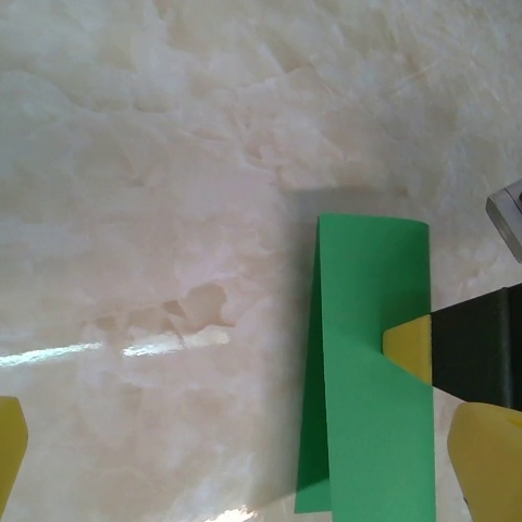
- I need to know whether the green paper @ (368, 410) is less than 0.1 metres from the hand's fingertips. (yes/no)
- No.
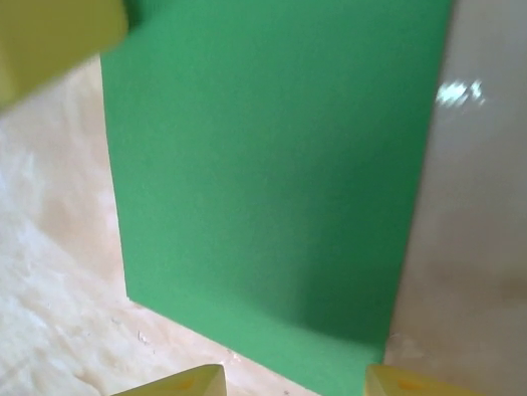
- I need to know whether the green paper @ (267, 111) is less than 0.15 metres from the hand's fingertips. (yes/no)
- Yes.
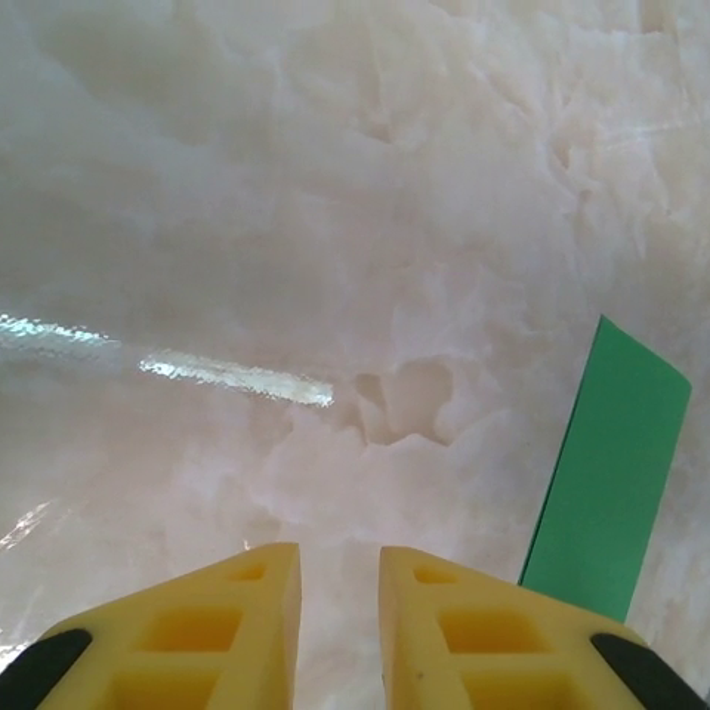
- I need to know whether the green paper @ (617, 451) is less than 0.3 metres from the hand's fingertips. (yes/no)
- Yes.
